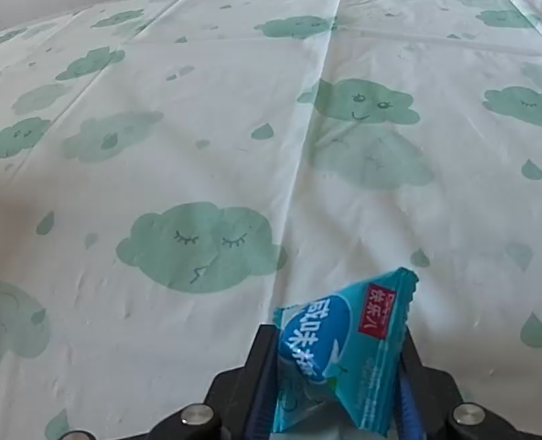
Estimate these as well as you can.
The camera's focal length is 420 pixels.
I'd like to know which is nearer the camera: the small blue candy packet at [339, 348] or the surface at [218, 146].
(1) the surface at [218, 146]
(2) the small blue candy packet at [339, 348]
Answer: 2
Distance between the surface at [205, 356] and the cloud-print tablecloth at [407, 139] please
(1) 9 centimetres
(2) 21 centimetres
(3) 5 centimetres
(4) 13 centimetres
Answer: 4
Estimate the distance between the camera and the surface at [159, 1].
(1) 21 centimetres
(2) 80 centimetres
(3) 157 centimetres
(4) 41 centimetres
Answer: 4
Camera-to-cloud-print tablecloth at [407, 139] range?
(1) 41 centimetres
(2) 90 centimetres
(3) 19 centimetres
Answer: 3
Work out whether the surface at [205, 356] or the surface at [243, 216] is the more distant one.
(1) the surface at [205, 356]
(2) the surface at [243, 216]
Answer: 2
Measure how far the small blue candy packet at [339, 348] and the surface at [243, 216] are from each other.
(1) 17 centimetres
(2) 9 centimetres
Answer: 2
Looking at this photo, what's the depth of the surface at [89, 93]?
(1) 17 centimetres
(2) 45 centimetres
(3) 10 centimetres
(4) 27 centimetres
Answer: 4
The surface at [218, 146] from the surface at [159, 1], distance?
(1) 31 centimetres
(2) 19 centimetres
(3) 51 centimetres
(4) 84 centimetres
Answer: 1
